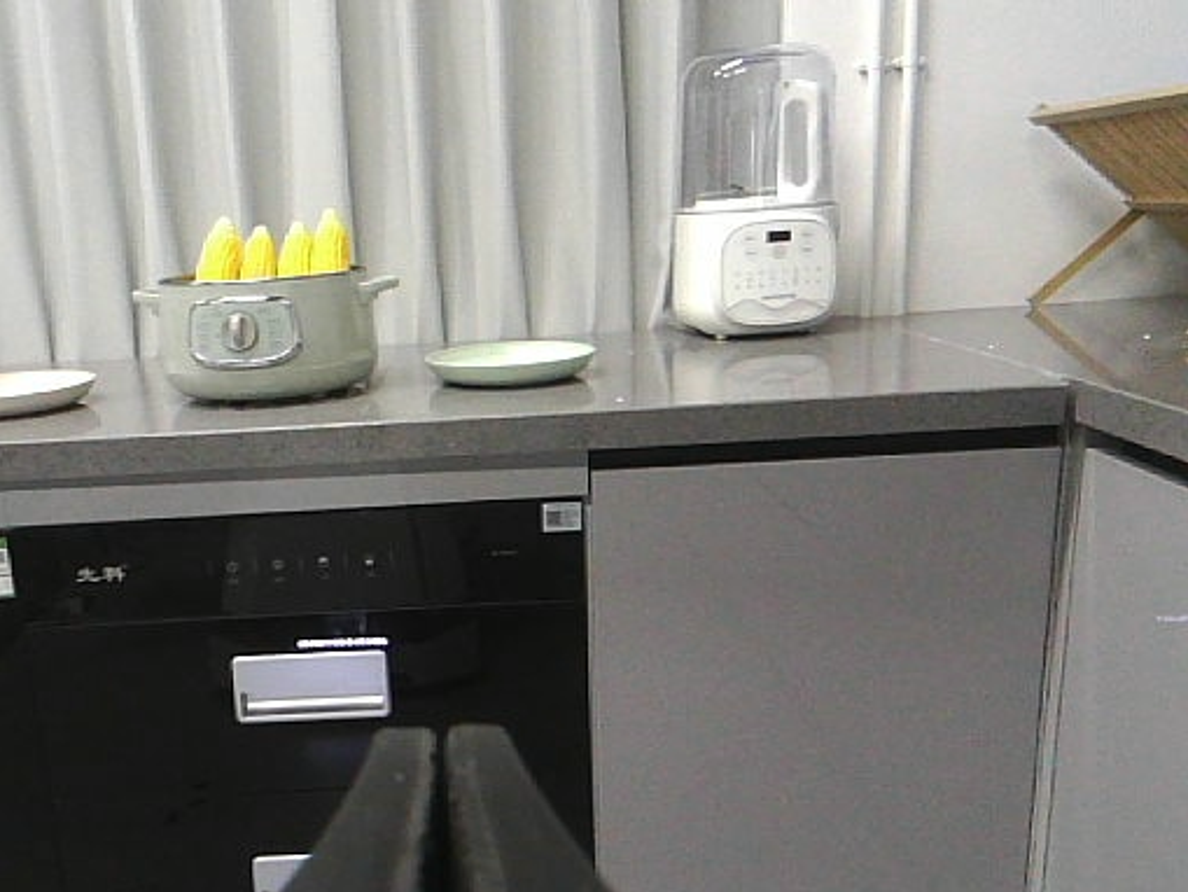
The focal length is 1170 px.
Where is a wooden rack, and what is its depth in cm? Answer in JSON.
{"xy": [1130, 138], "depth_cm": 144.6}
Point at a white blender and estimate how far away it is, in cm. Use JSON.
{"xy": [757, 215], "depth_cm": 149.1}
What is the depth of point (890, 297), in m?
1.70
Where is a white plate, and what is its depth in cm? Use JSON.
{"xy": [26, 391], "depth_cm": 139.2}
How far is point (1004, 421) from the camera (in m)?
1.12
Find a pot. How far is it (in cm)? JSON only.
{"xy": [285, 337], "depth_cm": 122.4}
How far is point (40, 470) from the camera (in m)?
1.16
